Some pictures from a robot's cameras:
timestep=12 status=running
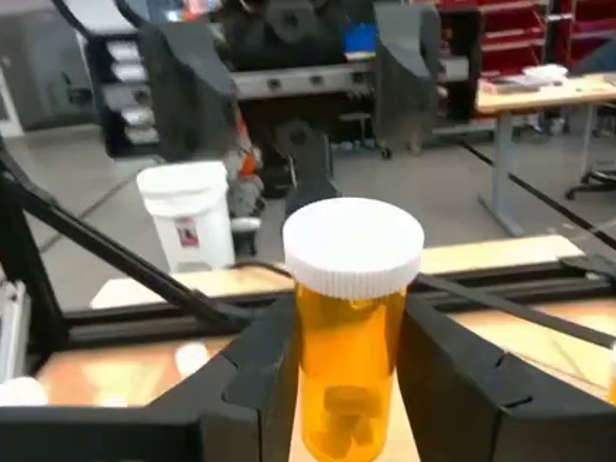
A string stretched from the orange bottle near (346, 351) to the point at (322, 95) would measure 16 centimeters.
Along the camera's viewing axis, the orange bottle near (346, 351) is 9 centimeters out.
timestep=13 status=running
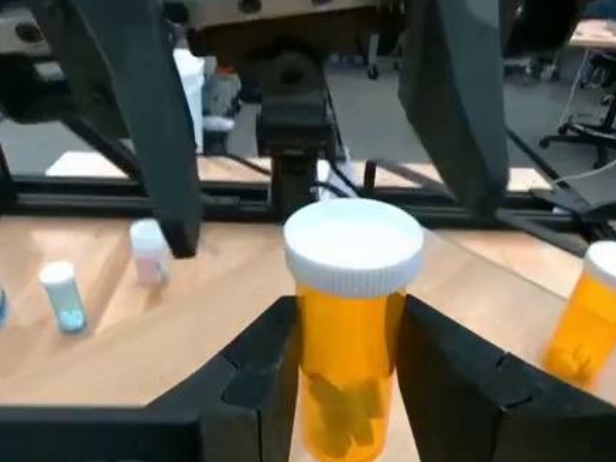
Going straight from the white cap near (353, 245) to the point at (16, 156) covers 267 centimeters.
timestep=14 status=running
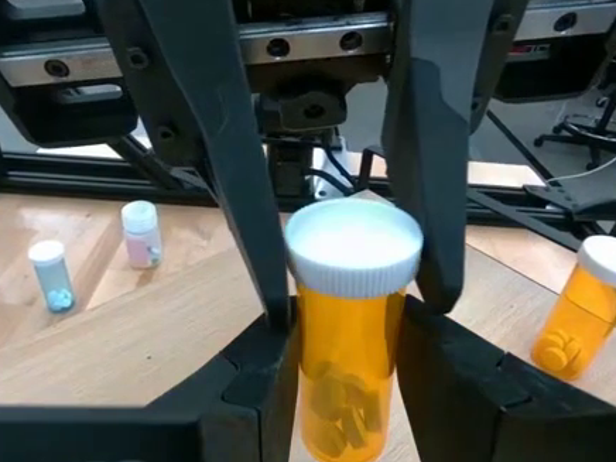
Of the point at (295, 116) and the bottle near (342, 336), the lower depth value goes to the bottle near (342, 336).
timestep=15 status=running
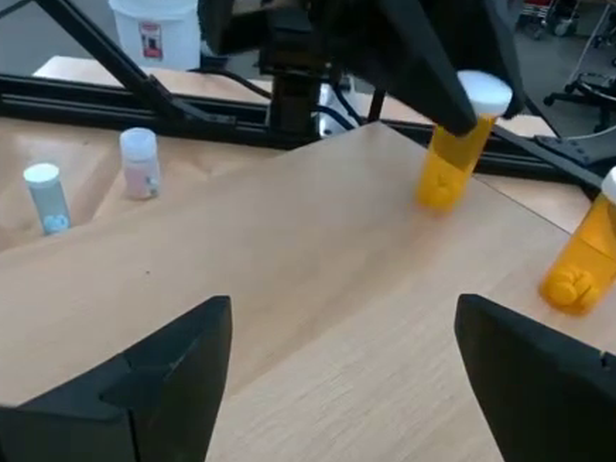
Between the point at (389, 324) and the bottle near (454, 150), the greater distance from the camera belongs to the bottle near (454, 150).
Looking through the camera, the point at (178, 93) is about 57 centimeters away.
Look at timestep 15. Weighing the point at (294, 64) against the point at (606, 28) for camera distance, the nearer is the point at (294, 64).
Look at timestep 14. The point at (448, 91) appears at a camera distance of 10 centimeters.
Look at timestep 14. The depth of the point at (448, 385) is 7 centimeters.
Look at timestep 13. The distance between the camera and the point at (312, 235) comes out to 9 centimeters.
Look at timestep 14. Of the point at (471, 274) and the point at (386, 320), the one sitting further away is the point at (471, 274).
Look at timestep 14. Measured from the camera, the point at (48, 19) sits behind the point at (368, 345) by 3 centimeters.
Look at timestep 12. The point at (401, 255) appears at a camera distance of 8 centimeters.
